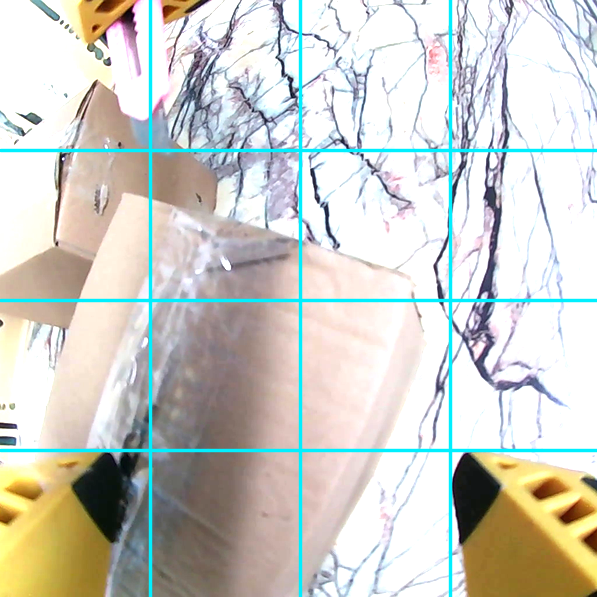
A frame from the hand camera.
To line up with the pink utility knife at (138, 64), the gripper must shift left.
